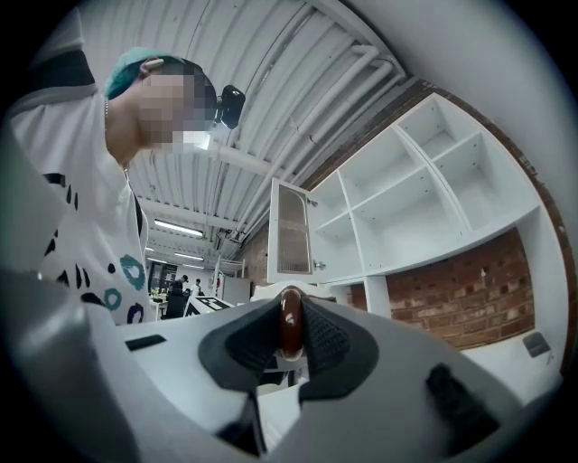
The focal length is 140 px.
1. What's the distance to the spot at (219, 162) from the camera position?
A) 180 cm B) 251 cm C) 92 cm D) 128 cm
A
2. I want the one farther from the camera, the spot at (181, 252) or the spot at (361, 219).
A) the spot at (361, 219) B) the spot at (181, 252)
B
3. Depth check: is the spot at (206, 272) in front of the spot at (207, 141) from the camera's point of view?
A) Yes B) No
B
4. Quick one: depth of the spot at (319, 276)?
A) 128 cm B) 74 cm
B
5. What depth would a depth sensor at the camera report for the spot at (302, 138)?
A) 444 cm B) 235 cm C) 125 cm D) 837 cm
C
